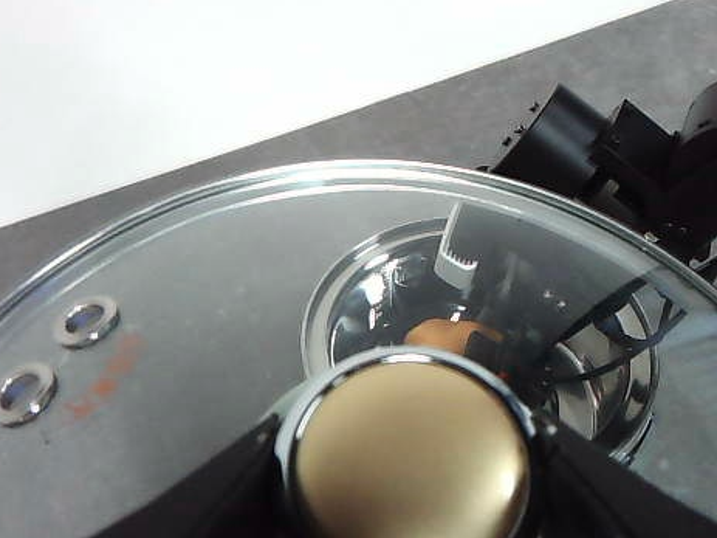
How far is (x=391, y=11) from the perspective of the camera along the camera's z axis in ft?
2.767

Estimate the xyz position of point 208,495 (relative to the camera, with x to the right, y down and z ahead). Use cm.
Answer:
(-2.0, 3.1, 9.7)

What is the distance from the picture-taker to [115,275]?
202mm

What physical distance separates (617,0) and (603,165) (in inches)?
30.03

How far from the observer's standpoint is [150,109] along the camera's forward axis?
0.778 m

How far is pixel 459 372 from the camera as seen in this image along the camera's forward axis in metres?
0.119

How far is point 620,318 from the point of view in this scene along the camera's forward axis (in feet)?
0.694

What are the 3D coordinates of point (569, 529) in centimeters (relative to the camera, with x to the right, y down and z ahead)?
(3.1, 3.9, 10.2)

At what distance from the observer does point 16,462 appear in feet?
0.573

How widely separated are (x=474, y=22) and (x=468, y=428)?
88.3 cm

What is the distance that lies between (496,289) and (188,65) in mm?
628

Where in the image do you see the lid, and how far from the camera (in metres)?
(212,309), 0.200 metres

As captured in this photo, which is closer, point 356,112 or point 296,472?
point 296,472

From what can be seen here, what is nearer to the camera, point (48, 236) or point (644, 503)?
point (644, 503)

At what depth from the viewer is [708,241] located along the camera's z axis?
0.368m

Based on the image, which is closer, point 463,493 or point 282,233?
point 463,493

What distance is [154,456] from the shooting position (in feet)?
0.579

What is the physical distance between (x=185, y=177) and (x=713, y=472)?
732 millimetres
